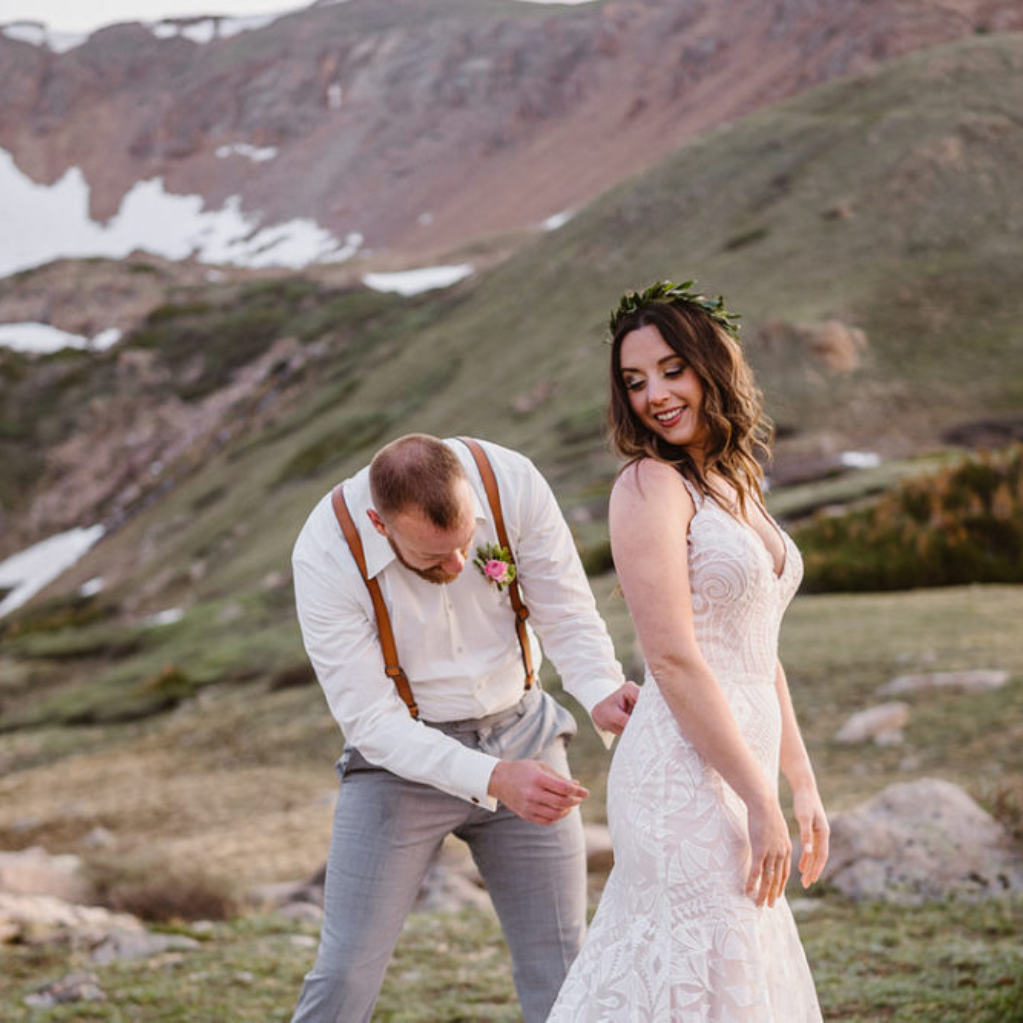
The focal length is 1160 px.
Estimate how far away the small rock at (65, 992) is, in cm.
580.9
